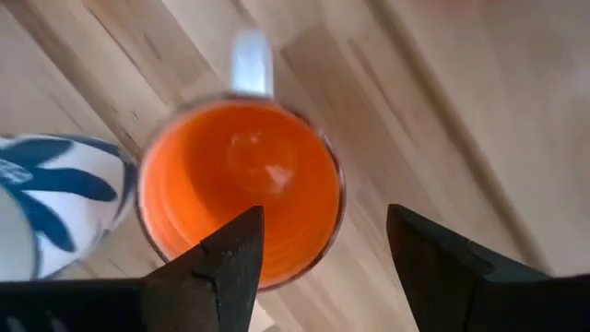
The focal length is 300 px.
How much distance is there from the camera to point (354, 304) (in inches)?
10.02

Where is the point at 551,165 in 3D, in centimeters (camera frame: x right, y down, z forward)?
(15.9, -0.1, 18.8)

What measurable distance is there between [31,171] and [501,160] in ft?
0.832

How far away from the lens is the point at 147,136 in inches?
8.77

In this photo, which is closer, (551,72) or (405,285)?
(405,285)

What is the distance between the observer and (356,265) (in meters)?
0.247

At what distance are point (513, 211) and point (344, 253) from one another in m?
0.123

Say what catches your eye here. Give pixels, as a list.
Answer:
- orange mug [241, 188]

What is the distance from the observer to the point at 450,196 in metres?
0.238

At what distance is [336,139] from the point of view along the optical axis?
0.744 ft

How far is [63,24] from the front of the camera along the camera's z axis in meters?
0.206

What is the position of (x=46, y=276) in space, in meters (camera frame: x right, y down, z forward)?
(-0.115, 0.049, 0.134)

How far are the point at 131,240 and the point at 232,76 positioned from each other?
0.153m

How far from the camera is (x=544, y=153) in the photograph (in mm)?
186

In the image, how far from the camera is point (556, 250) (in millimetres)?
200

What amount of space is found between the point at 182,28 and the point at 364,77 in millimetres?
134

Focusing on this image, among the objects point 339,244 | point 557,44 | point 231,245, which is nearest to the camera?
point 231,245

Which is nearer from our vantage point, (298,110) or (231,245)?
(231,245)
